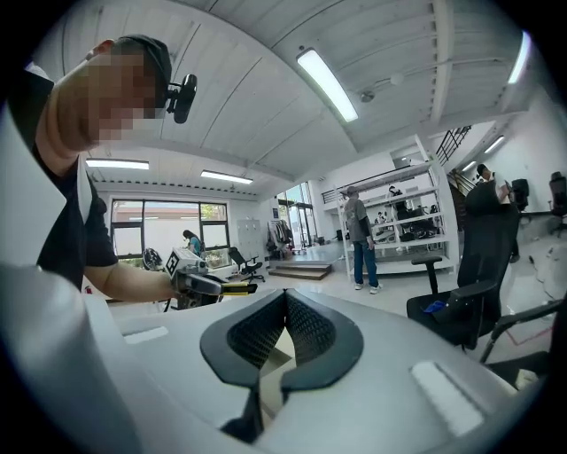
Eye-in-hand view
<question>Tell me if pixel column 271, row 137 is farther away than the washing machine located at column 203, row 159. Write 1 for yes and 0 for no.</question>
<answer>I'd need a view that shows the washing machine, and this one doesn't.</answer>
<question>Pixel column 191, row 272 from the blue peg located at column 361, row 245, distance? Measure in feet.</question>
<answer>This image doesn't seem to have a blue peg in it.</answer>
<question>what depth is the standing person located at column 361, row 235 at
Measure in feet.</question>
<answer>6.1 feet.</answer>
